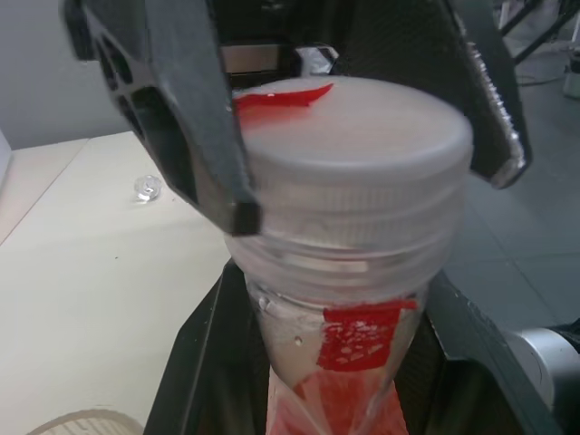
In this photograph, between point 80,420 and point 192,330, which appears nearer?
point 192,330

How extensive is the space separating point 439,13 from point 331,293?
5.1 cm

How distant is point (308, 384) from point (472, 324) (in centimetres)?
2.9

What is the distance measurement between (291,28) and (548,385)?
12.49 inches

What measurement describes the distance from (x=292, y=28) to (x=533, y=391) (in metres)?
0.10

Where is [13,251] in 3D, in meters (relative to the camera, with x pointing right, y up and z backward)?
(-0.291, -0.037, -0.373)

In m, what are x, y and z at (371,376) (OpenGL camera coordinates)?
(0.014, -0.027, -0.060)

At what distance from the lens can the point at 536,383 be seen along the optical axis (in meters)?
0.28

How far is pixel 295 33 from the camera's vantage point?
100 millimetres

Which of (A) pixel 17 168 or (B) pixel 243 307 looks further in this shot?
(A) pixel 17 168

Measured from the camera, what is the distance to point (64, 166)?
52.5cm

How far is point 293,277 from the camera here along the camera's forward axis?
2.09 inches

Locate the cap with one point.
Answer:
(349, 154)

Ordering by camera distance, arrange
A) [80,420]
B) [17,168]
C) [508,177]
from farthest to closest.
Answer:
1. [17,168]
2. [80,420]
3. [508,177]

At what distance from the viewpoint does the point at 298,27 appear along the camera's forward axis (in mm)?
98

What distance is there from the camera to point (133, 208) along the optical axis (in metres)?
0.40

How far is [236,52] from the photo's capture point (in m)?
0.10

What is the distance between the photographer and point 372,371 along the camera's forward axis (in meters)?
0.06
